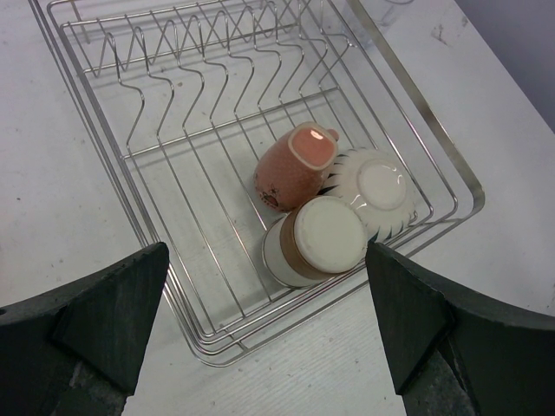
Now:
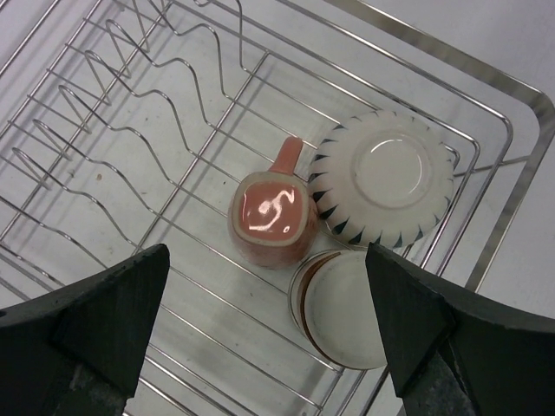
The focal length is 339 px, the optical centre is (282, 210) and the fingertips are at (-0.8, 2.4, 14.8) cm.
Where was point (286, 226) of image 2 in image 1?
[318, 158]
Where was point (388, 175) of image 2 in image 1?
[378, 185]
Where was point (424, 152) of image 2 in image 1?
[404, 185]
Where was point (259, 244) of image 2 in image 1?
[296, 158]
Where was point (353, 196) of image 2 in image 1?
[352, 184]
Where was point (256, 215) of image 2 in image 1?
[307, 136]
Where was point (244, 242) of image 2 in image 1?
[286, 152]
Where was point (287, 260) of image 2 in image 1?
[297, 188]
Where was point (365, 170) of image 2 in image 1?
[367, 174]
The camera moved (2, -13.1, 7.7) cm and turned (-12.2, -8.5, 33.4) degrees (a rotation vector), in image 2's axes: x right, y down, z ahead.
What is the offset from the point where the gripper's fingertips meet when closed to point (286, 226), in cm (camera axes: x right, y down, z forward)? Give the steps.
In image 1: (318, 158)
Lens distortion: small
With the camera's turn undone = (318, 158) rotated by (12.2, 8.5, -33.4) degrees = (312, 55)
Shift in y = 55 − 226 = -171 px
Pixels from centre = 55 − 210 = -155 px
Depth = (focal length × move down − pixels from centre × move ahead) ÷ shift = (339 × (-13.1) − (-155) × 7.7) ÷ (-171) = (-4440.9 − (-1193.5)) ÷ (-171) = -3247.4 ÷ (-171) = 19.0 cm
Right of the camera = (x − centre x) × depth ÷ focal length = (286 − 282) × 19.0 ÷ 339 = 0.2 cm
Down from the camera = (y − centre y) × depth ÷ focal length = (226 − 210) × 19.0 ÷ 339 = 0.9 cm
From the fingertips = (right, down, depth) − fingertips = (0.2, 0.9, 19.0) − (-0.8, 2.4, 14.8) = (1.0, -1.5, 4.2) cm
Would closing now pinch that exact spot? no
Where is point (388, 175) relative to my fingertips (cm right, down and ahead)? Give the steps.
In image 1: (378, 185)
Lens distortion: small
With the camera's turn undone = (378, 185) rotated by (12.2, 8.5, -33.4) degrees = (384, 40)
Shift in y = 40 − 175 = -135 px
Pixels from centre = 40 − 210 = -170 px
Depth = (focal length × move down − pixels from centre × move ahead) ÷ shift = (339 × (-13.1) − (-170) × 7.7) ÷ (-135) = (-4440.9 − (-1309)) ÷ (-135) = -3131.9 ÷ (-135) = 23.2 cm
Right of the camera = (x − centre x) × depth ÷ focal length = (388 − 282) × 23.2 ÷ 339 = 7.3 cm
Down from the camera = (y − centre y) × depth ÷ focal length = (175 − 210) × 23.2 ÷ 339 = -2.4 cm
From the fingertips = (right, down, depth) − fingertips = (7.3, -2.4, 23.2) − (-0.8, 2.4, 14.8) = (8.1, -4.8, 8.4) cm
Would closing now pinch that exact spot? no
